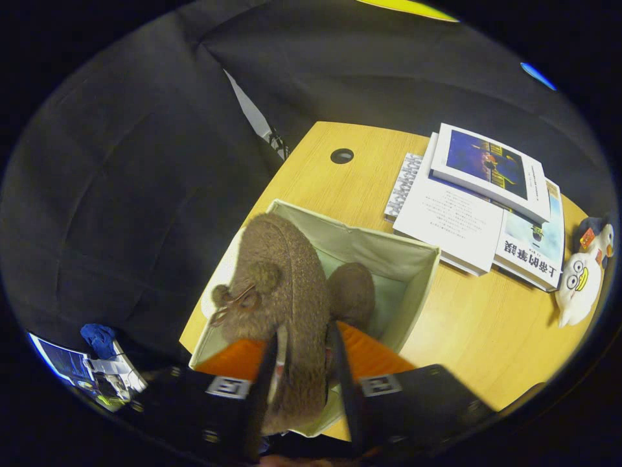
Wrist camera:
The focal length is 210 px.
Estimate how far from the lens the open cream fabric box at (403,259) is. Reply in plain English. -> Depth: 227 millimetres.
What's the distance to the wooden worktop at (468,324) from the camera position? Reply in plain English. -> It's roughly 247 millimetres from the lens.
Depth reading at the spot at pixel (425,179)? Reply in plain English. -> I'd say 308 millimetres.
